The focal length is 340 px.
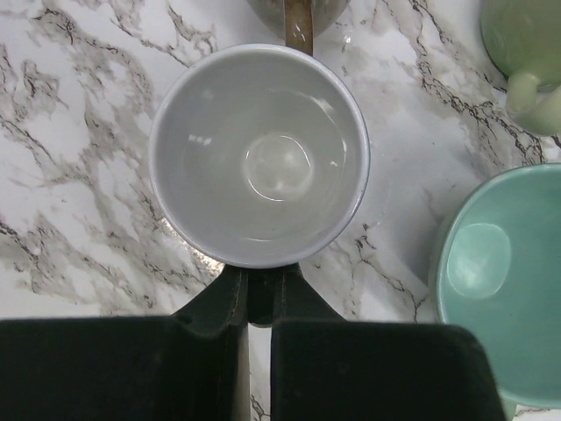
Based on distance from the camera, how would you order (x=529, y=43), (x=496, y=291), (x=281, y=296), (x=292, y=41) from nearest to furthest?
1. (x=281, y=296)
2. (x=292, y=41)
3. (x=529, y=43)
4. (x=496, y=291)

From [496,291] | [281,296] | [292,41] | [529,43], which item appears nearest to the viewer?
[281,296]

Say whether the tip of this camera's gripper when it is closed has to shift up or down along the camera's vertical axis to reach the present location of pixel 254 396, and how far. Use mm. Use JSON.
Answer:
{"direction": "down", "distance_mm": 88}

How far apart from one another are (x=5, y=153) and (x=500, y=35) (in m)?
0.28

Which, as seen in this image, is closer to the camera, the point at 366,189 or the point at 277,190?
the point at 277,190

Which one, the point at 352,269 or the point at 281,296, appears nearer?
the point at 281,296

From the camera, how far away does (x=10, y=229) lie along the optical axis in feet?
0.66

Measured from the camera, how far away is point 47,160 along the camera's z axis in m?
0.20

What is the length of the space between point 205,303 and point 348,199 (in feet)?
0.17

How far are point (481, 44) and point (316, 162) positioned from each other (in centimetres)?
12.9

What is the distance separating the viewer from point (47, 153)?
198 mm

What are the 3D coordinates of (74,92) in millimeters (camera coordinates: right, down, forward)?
(-120, -71, 196)

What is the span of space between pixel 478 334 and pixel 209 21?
0.715ft

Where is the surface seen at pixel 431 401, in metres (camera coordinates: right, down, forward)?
(0.013, 0.016, 0.029)

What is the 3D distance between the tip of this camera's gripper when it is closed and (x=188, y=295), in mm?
74

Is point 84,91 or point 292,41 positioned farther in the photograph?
point 84,91

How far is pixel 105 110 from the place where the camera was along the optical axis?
0.20 metres

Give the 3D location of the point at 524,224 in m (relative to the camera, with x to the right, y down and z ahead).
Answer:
(0.121, 0.005, 0.170)

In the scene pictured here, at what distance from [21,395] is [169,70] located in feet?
0.64

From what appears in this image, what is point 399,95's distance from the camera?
18.9 cm

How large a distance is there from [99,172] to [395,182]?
0.17 metres

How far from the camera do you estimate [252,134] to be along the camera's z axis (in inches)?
5.40

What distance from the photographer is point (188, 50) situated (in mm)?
192

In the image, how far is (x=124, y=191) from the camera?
19.8 centimetres

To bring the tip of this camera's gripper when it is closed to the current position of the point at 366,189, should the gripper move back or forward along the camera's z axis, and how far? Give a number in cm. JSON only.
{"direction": "forward", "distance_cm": 4.3}

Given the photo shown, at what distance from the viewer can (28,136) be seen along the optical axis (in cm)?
19.9

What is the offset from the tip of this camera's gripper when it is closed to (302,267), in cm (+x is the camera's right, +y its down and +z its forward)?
(1.8, 1.1, 4.6)
